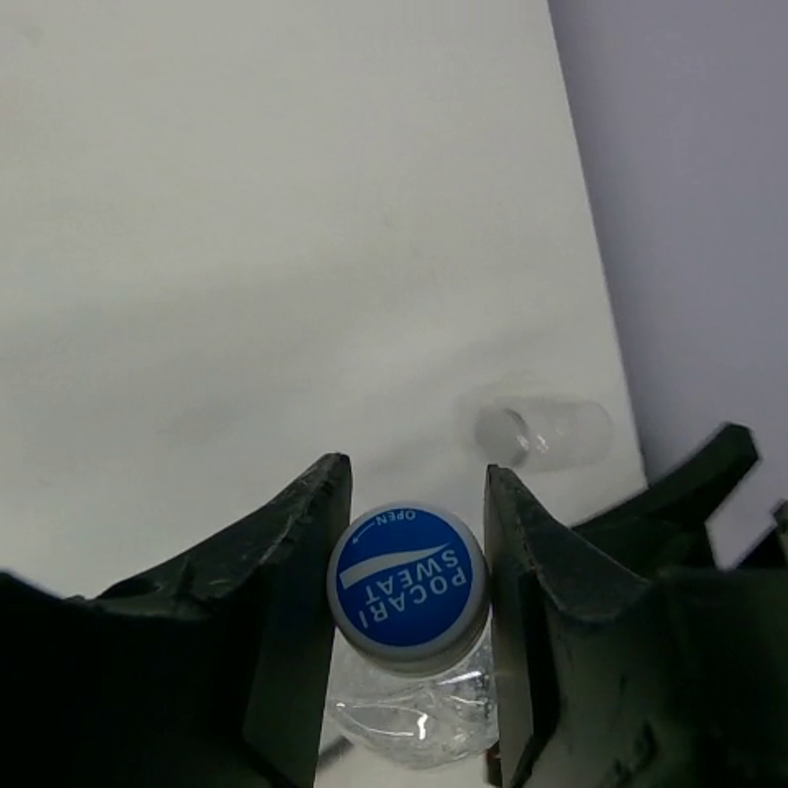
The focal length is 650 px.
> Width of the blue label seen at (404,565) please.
0.9 inches
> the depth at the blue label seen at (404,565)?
4.3 inches
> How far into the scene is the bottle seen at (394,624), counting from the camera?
4.2 inches
